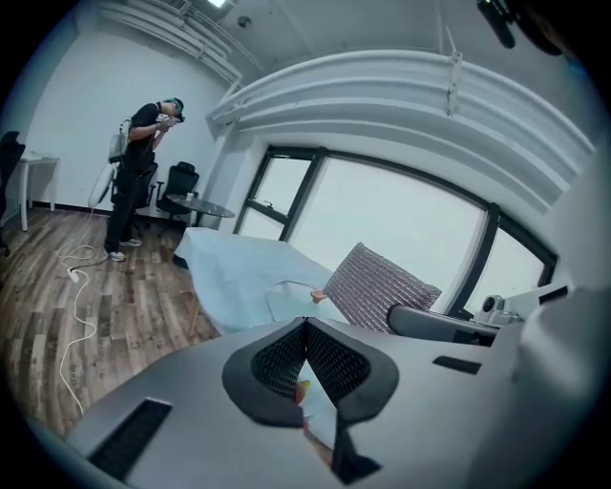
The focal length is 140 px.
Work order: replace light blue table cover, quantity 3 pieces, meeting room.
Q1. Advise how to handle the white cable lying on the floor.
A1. Lift it gently without yanking it

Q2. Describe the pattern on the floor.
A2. Wood-look planks in mixed brown and grey

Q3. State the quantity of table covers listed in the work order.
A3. 3 pieces

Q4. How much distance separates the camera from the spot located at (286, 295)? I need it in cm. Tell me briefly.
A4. 46.7 cm or so.

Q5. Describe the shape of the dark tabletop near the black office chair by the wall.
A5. The dark tabletop has a rounded shape.

